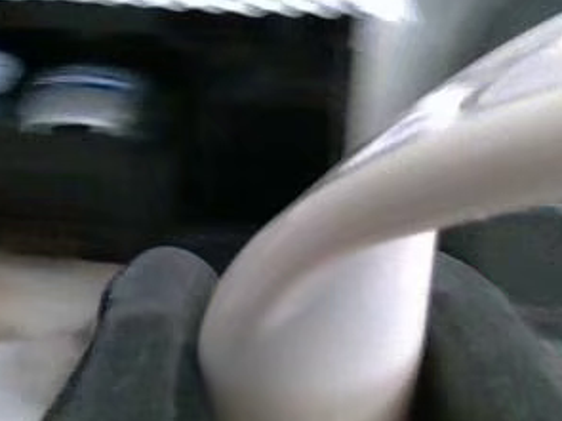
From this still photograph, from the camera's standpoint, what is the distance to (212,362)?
68mm

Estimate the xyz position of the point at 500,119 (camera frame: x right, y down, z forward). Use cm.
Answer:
(1.8, -0.7, 6.7)

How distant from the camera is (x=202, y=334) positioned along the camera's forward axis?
71 millimetres

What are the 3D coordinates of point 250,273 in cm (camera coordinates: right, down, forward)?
(-0.3, 0.5, 6.4)

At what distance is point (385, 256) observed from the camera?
2.46 inches

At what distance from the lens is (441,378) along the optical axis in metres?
0.07

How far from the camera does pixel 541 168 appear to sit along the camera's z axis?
0.07 meters

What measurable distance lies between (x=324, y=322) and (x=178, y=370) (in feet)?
0.05

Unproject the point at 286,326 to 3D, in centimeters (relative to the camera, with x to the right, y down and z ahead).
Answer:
(0.0, 1.0, 6.3)

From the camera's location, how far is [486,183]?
0.07m

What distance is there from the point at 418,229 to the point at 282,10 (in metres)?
1.14

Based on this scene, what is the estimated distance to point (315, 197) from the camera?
0.06m

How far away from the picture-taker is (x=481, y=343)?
0.07 m

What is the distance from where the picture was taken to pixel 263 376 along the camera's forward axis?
0.07 metres
